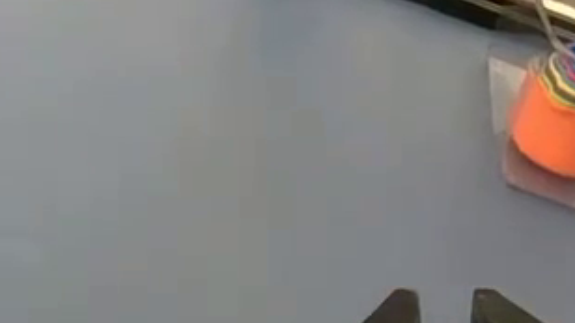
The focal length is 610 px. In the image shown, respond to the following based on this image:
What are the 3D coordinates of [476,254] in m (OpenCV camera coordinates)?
(0.104, 0.051, 0.317)

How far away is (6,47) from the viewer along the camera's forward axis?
358 mm

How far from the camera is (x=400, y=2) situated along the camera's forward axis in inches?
22.59

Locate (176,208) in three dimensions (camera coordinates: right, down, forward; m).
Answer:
(-0.050, 0.022, 0.292)

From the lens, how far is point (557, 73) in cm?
34.2

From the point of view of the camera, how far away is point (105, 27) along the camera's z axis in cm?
40.1

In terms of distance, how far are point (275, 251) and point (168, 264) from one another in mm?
49

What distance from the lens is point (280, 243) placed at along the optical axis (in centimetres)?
29.0

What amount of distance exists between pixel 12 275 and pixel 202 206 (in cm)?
8.5

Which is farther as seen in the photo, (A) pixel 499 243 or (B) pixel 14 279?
(A) pixel 499 243

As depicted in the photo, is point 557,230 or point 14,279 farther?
point 557,230

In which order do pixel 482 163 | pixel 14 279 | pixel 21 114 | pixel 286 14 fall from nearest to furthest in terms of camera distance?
pixel 14 279 < pixel 21 114 < pixel 482 163 < pixel 286 14

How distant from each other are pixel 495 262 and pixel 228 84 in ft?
0.630

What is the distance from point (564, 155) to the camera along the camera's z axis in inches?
14.61

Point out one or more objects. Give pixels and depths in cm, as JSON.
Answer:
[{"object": "large orange cup", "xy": [559, 129], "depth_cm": 36.2}]

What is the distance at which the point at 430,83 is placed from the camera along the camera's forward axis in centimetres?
46.3

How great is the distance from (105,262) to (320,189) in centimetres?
11.8

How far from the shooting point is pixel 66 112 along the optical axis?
0.327 m
